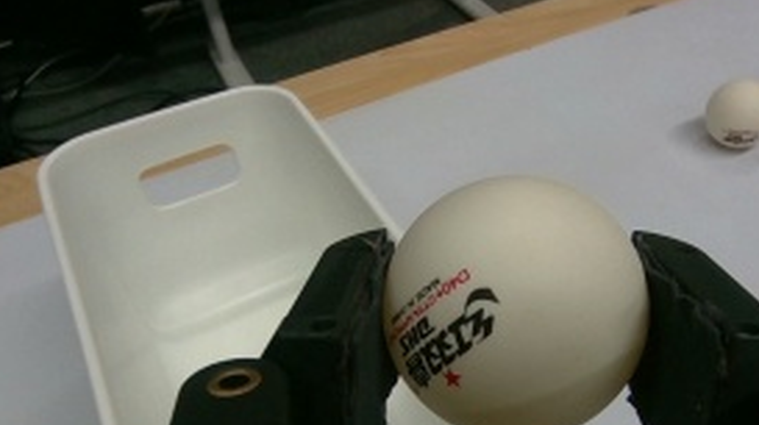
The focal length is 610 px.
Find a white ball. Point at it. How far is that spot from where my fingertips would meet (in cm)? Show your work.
Where the fingertips would meet: at (504, 302), depth ≈ 11.4 cm
White ball: at (740, 104), depth ≈ 34.6 cm
Ahead = object depth - fingertip depth = 34.6 - 11.4 = 23.2 cm
Right of the fingertips ≈ 15.6 cm
Down from the fingertips ≈ -9.9 cm
Distance = √(ahead² + right² + down²) = √(23.2² + 15.6² + (-9.9)²) = 29.7 cm
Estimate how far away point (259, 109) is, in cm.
25.8
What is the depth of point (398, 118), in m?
0.404
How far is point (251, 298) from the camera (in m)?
0.296
